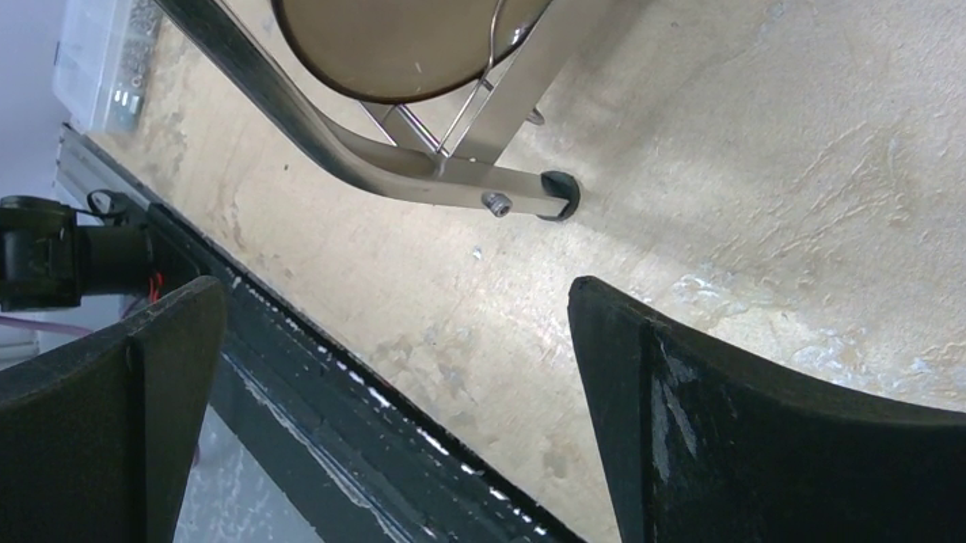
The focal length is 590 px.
claw tip to the chrome rack leg at <398, 173> distance ... 4.5 cm
